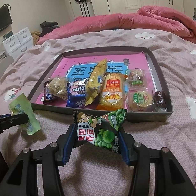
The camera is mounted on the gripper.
I'm wondering whether the yellow packet near (97, 81) is less wide than 1cm.
Options: No | Yes
No
how far is the green pea snack packet near (100, 129) from the rumpled pink quilt near (129, 21) in real life
Options: 24.6cm | 42.2cm | 72.1cm | 123.4cm
72.1cm
distance camera the green pea snack packet near (100, 129)
Options: 6.8cm | 9.8cm | 4.7cm | 14.1cm
9.8cm
